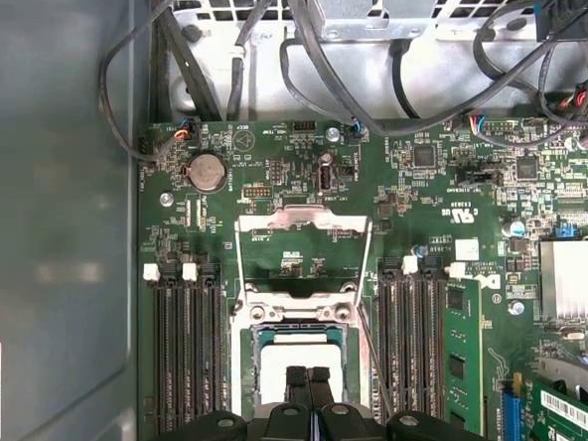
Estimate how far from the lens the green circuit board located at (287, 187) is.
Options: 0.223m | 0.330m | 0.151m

0.223m

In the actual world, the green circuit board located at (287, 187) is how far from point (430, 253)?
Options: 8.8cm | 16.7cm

8.8cm

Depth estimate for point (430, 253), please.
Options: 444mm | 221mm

221mm

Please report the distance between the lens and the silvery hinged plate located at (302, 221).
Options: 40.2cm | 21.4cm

21.4cm

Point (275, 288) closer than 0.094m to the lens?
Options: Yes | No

No

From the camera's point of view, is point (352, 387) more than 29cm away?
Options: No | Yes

No

